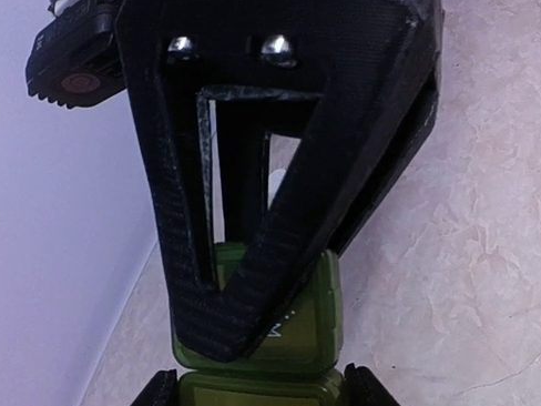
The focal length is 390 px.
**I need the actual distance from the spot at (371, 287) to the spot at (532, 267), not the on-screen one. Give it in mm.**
135 mm

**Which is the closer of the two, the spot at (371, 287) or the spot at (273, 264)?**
The spot at (273, 264)

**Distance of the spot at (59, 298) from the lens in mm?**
537 mm

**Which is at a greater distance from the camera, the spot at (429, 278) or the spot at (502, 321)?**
The spot at (429, 278)

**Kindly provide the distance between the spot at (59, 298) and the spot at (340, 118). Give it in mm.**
607 mm

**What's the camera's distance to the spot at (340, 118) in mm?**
61 mm

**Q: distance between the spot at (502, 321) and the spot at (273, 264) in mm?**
235 mm

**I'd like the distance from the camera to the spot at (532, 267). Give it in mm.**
232 mm

